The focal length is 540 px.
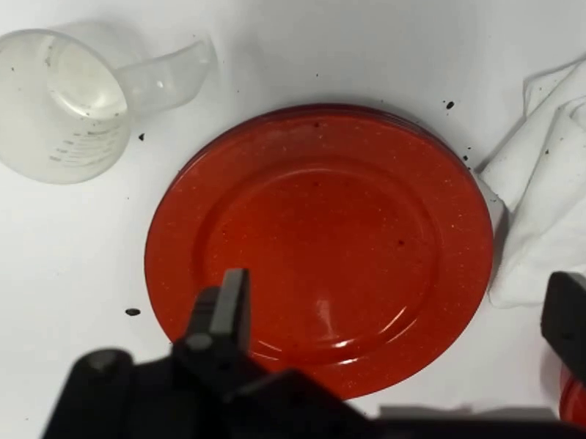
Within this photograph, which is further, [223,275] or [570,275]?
[223,275]

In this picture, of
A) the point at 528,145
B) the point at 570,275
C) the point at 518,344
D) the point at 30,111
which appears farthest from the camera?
the point at 518,344

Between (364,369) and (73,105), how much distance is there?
30.7cm

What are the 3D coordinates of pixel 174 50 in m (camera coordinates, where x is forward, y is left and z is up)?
(0.352, 0.077, 0.110)

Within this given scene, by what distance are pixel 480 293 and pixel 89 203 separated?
1.003ft

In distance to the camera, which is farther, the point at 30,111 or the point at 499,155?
the point at 499,155

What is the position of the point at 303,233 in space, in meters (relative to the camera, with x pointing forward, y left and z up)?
(0.407, -0.008, -0.011)

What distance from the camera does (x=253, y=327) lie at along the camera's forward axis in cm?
44.6

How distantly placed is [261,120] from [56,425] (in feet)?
0.92

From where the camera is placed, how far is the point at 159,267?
39.5 centimetres

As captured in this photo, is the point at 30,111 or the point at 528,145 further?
the point at 528,145

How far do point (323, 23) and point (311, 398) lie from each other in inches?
11.87

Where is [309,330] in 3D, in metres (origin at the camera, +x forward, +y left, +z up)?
(0.449, -0.014, -0.093)

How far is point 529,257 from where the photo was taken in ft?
1.32

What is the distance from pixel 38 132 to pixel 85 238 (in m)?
0.11

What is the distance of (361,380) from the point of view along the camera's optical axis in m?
0.46

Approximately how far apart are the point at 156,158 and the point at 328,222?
133 mm

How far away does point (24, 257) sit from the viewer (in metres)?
0.42

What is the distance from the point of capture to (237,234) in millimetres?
405

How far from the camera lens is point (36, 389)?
481mm

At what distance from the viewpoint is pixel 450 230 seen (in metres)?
0.39

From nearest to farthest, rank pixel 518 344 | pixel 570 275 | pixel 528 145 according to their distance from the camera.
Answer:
pixel 570 275 → pixel 528 145 → pixel 518 344

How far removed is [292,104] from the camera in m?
0.37
